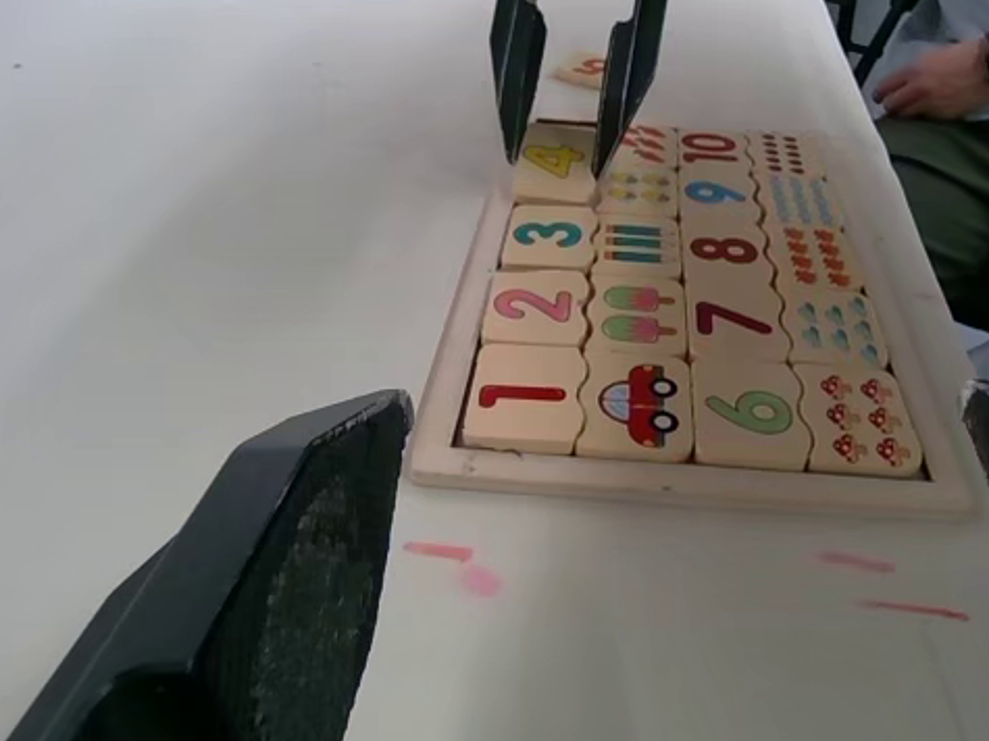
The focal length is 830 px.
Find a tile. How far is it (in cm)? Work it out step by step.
Position in the image: (521, 406)
Opposite edges: (471, 394), (577, 402)
Span in the image = √((577 - 471)² + (402 - 394)²) = 106 px
Physical span ≈ 2.7 cm
Distance from the camera = focal length · physical span / span in the image = 830 · 2.7 / 106 = 21.1 cm
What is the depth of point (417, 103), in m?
0.343
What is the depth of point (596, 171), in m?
0.296
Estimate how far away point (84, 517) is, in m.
0.172
